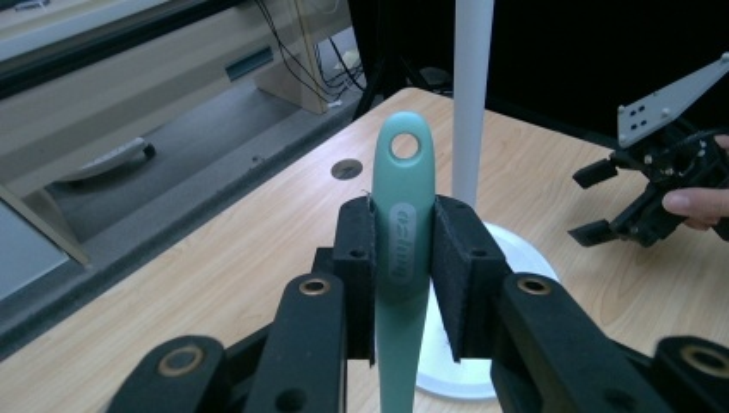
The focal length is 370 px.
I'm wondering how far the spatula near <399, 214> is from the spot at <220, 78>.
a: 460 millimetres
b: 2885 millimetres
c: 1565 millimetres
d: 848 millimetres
c
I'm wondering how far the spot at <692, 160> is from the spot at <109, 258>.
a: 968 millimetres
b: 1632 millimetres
b
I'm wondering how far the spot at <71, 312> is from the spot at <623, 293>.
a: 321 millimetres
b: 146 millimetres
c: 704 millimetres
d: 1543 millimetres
d
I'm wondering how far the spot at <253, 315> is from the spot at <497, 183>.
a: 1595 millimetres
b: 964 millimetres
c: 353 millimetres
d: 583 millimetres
c
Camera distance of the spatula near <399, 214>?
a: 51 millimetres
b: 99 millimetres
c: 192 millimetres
b
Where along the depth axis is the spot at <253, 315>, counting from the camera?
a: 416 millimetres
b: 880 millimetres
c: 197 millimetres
a
